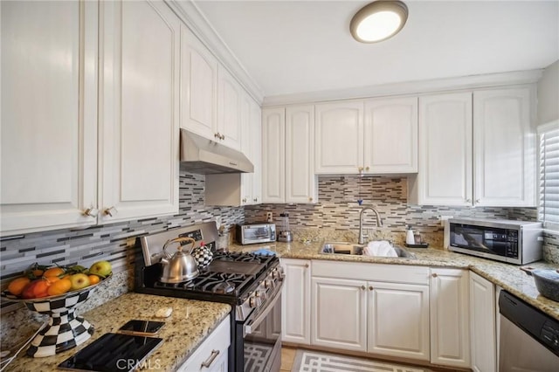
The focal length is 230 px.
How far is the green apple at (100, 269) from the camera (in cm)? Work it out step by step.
Edges: (88, 269), (112, 269)
Physical span ~ 9.6 cm
Apparent span = 112 - 88 = 24 px
Depth = focal length * physical span / apparent span = 230 * 9.6 / 24 = 92.0 cm
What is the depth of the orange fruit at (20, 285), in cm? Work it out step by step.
Edges: (25, 276), (11, 294)
Physical span ~ 7.4 cm
Apparent span = sqrt((25 - 11)**2 + (294 - 276)**2) = 23 px
Depth = focal length * physical span / apparent span = 230 * 7.4 / 23 = 74.0 cm
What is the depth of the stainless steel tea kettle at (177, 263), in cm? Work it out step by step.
Edges: (178, 237), (178, 283)
Physical span ~ 25.8 cm
Apparent span = 283 - 237 = 46 px
Depth = focal length * physical span / apparent span = 230 * 25.8 / 46 = 129.0 cm
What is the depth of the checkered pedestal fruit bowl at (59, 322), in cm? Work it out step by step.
Edges: (2, 295), (108, 279)
Physical span ~ 36.5 cm
Apparent span = sqrt((108 - 2)**2 + (295 - 279)**2) = 107 px
Depth = focal length * physical span / apparent span = 230 * 36.5 / 107 = 78.5 cm
